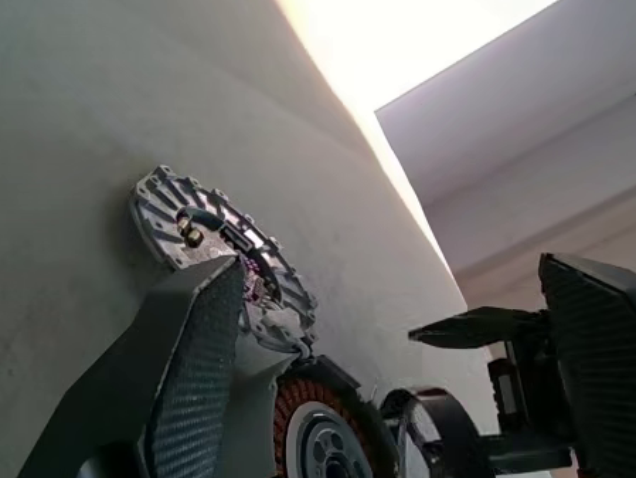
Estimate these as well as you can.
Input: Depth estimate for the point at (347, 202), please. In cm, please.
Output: approx. 48 cm
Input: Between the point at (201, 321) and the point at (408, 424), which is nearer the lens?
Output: the point at (201, 321)
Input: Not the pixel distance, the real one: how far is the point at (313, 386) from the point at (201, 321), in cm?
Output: approx. 15 cm
